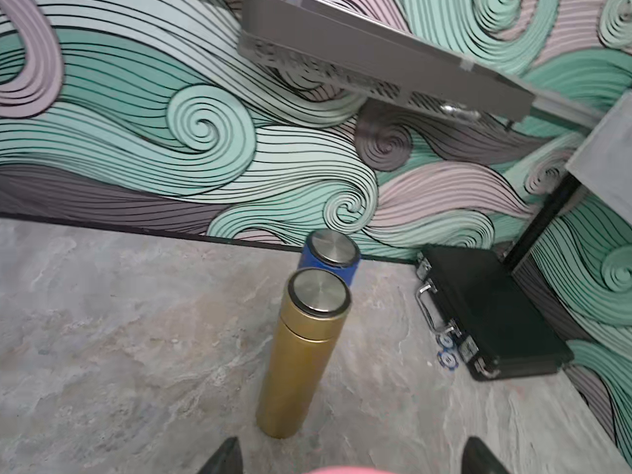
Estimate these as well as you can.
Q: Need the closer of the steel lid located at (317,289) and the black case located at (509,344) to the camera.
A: steel lid
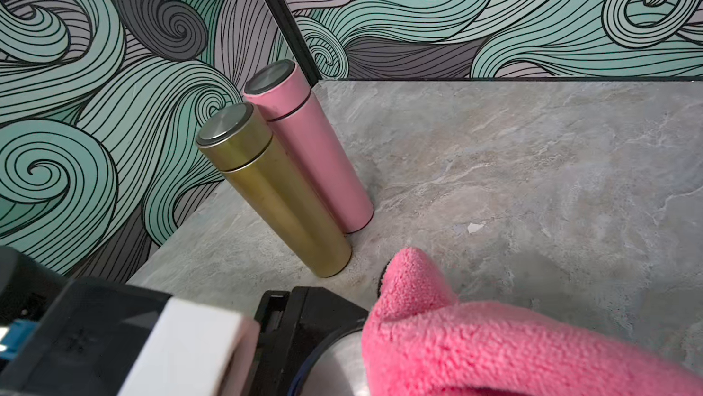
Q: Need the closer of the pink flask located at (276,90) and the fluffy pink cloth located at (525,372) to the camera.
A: fluffy pink cloth
